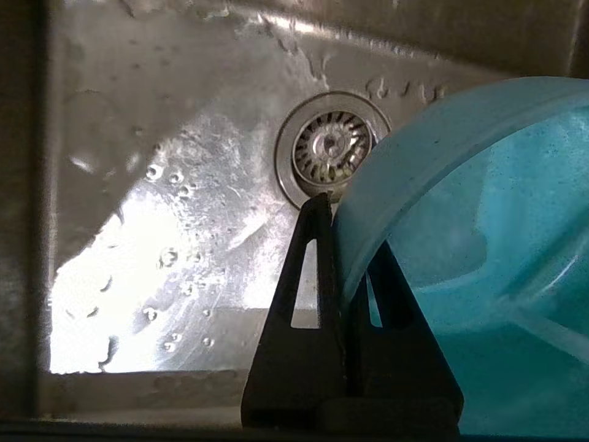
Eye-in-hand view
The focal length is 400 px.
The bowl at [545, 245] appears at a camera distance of 15.6 centimeters.
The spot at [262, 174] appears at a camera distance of 34.2 centimeters.
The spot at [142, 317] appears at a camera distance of 34.0 centimeters.
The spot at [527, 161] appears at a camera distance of 14.3 centimeters.
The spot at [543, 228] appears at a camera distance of 15.4 centimeters.
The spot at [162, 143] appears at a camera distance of 31.2 centimeters.
